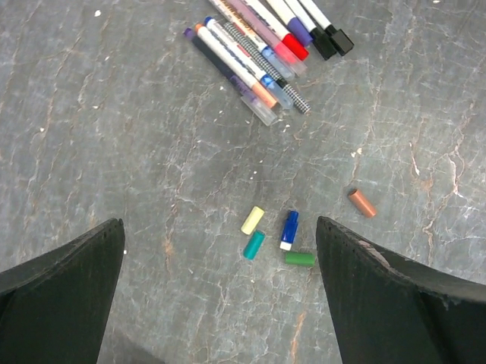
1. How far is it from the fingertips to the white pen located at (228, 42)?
About 26.1 centimetres
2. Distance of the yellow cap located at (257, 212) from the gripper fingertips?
About 21.2 centimetres
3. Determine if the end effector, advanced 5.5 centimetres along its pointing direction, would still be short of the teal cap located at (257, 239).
Yep
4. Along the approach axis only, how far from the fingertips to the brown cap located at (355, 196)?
About 12.0 centimetres
